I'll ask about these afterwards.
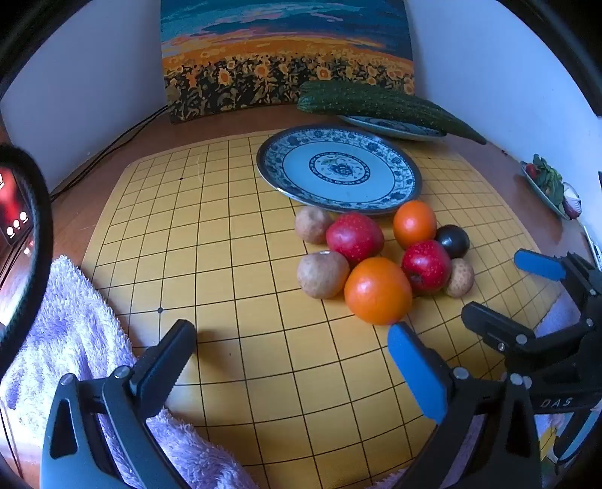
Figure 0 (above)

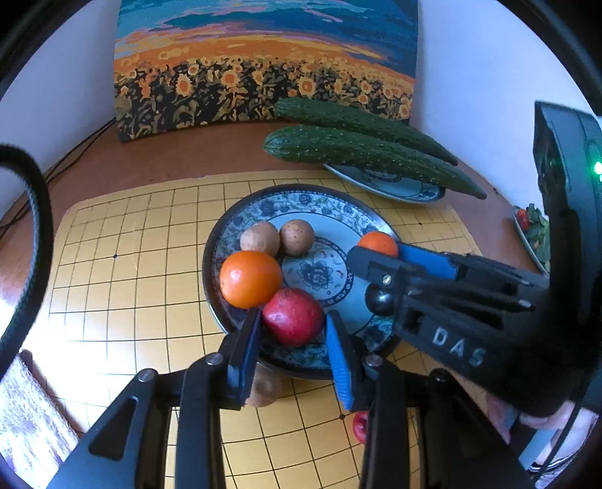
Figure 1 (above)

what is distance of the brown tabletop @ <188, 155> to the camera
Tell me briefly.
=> About 8.9 inches from the camera.
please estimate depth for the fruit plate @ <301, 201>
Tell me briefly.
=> 7.5 inches or so.
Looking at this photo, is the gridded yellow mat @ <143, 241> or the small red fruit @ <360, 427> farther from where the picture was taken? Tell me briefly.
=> Looks like the gridded yellow mat.
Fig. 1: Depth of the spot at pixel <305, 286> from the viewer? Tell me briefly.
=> 6.0 inches, roughly.
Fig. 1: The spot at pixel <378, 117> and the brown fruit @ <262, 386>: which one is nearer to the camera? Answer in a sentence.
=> It looks like the brown fruit @ <262, 386> is nearer.
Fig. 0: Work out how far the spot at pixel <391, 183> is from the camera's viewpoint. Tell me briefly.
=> 7.3 inches, roughly.
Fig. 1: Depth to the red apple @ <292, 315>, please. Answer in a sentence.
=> It's roughly 4.3 inches from the lens.
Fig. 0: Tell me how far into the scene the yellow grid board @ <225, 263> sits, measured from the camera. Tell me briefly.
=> Close to 5.5 inches.
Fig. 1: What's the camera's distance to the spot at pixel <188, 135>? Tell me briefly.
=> Roughly 9.9 inches.
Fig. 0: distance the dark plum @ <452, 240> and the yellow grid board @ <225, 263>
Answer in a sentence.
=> My estimate is 5.8 inches.
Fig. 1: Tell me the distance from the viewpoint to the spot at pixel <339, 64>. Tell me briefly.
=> 10.0 inches or so.
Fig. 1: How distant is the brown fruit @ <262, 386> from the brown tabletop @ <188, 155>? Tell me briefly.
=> Best guess: 9.6 inches.
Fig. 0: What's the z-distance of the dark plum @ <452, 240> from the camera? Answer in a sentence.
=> It's 4.9 inches away.
